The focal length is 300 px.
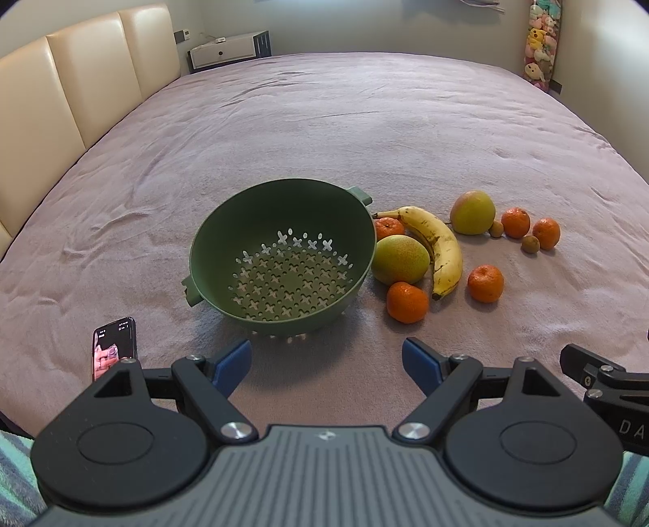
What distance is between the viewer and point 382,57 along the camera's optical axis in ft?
3.83

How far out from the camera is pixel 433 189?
466mm

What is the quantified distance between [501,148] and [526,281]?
1.268 ft

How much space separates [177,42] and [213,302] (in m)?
2.06

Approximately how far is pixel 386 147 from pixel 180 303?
0.47 meters

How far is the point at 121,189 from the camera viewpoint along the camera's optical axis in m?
0.56

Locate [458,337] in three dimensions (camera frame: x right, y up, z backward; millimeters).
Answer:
(143, -72, -300)

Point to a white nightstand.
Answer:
(227, 51)

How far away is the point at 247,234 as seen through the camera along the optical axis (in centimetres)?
38.0

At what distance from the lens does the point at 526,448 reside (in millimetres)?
47

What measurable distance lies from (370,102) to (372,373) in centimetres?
73.2

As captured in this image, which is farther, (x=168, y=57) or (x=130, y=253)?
(x=168, y=57)

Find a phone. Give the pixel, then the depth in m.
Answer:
[114, 348], 0.303 m

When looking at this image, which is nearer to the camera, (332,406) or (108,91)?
(332,406)

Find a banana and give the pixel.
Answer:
(440, 247)

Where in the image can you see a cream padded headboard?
(73, 81)

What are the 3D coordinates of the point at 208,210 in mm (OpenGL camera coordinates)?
(-195, 100, -467)

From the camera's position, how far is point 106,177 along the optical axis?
2.025ft

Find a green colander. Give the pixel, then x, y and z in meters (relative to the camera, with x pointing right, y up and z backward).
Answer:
[227, 243], at (-0.122, 0.034, -0.359)

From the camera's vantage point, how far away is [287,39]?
69.46 inches

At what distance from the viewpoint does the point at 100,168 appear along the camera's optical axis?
26.26 inches

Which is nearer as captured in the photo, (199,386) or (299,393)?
(199,386)
